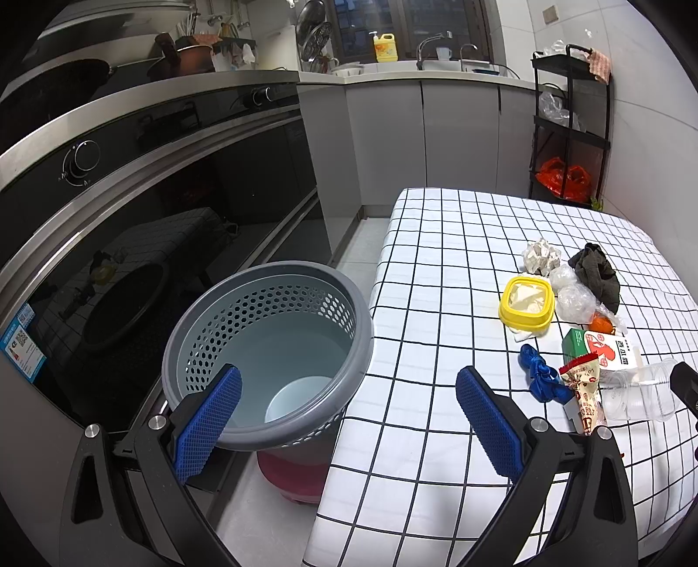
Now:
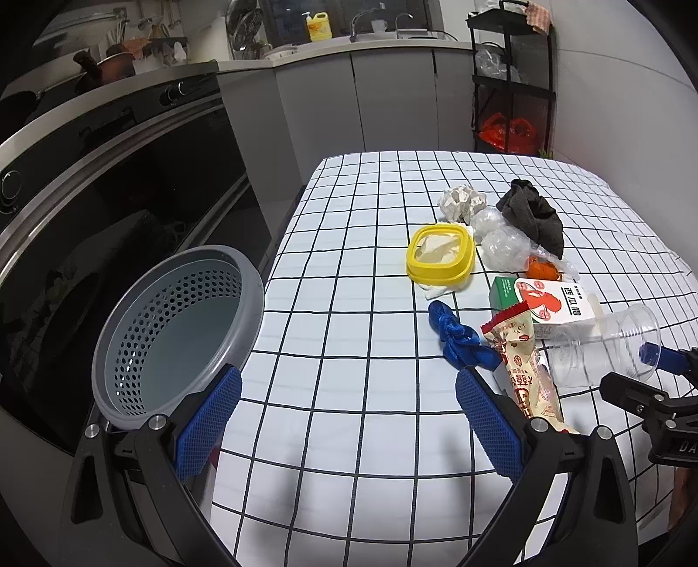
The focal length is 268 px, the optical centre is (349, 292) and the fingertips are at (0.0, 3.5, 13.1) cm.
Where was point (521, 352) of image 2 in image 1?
[588, 390]
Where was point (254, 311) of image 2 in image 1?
[368, 336]
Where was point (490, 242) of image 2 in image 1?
[566, 297]
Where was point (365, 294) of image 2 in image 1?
[466, 331]
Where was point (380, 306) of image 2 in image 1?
[479, 344]
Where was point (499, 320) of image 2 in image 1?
[574, 365]
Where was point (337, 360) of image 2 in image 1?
[447, 388]
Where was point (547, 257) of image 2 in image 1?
[606, 314]
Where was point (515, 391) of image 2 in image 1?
[584, 420]
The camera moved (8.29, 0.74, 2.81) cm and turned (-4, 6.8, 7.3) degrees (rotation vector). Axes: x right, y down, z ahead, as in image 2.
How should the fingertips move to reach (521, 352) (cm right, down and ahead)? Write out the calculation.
In image 1: (588, 390)
Lens distortion: too large to triangulate
Depth: about 15.6 cm
Right of the camera: about 12.1 cm
Down from the camera: about 4.2 cm
From the fingertips = (right, down, depth) - fingertips = (12.1, 4.2, 15.6) - (0.0, 3.5, 13.1) = (12.1, 0.7, 2.5) cm
Between the fingers? no
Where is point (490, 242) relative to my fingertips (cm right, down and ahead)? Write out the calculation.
In image 1: (566, 297)
Lens distortion: too large to triangulate
Depth: about 24.5 cm
Right of the camera: about 14.5 cm
Down from the camera: about -5.1 cm
From the fingertips = (right, down, depth) - fingertips = (14.5, -5.1, 24.5) - (0.0, 3.5, 13.1) = (14.5, -8.6, 11.4) cm
Between the fingers? no
